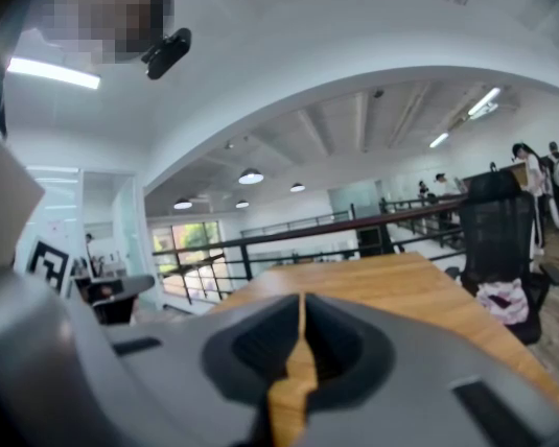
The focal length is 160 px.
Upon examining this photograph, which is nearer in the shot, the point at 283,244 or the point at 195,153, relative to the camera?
the point at 195,153

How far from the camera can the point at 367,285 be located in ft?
1.86

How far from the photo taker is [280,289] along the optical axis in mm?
744

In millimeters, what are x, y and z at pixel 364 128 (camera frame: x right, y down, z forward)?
(2582, -2984, 4001)

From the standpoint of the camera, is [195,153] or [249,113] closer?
[249,113]

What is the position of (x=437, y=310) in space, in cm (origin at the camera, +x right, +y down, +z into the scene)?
(43.5, 25.9, 28.3)

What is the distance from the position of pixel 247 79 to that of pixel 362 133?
443.6cm

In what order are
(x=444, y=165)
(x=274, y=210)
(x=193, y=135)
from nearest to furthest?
(x=193, y=135) → (x=444, y=165) → (x=274, y=210)

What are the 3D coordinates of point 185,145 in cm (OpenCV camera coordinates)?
(-128.6, -101.7, 185.6)

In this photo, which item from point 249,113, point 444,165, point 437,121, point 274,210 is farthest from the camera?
point 274,210

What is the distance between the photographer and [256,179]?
3.59m

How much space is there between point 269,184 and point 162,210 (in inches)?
191.55

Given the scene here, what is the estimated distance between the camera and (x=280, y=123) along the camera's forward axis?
3856mm

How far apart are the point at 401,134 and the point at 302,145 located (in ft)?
11.83

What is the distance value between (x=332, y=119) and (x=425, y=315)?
4.91 meters

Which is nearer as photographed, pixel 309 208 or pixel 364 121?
pixel 364 121

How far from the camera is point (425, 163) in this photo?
14.796 feet

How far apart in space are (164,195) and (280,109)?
6.44 m

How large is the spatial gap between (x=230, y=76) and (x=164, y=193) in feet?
19.41

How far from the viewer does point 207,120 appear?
1652 mm

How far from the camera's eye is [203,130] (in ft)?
5.52

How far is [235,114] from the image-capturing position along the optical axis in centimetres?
144.5

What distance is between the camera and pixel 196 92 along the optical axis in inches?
69.19
